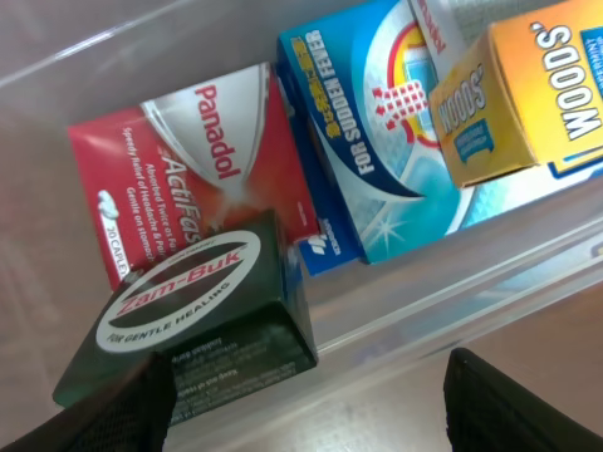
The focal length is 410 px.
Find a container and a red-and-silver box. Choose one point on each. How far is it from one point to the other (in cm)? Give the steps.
Container: pixel (18, 68), depth ≈ 20.3 cm
Red-and-silver box: pixel (189, 158), depth ≈ 15.7 cm
Gap in the image plane ≈ 11.2 cm
Depth gap = 20.3 - 15.7 = 4.6 cm
Straight-line distance = √(gap in the image plane² + depth gap²) = √(11.2² + 4.6²) = 12.1 cm
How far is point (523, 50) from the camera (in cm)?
10.5
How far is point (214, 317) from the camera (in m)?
0.10
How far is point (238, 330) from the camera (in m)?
0.09
